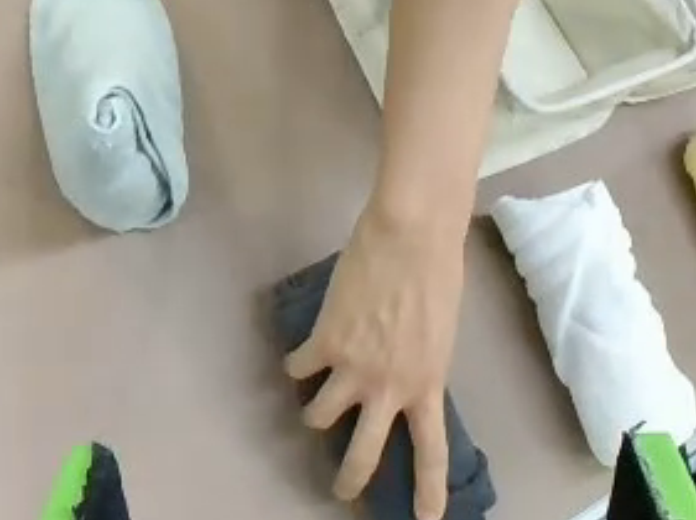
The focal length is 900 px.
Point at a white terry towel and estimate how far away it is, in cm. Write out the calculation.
Pixel: (565, 238)
Edge pixels: (545, 340), (648, 296)
Apparent size = √((648 − 545)² + (340 − 296)²) = 112 px
True size ≈ 8.2 cm
Distance from the camera = focal length × true size / apparent size = 900 × 8.2 / 112 = 65.9 cm
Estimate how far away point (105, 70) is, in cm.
44.3
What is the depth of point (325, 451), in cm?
58.8
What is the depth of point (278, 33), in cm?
65.7
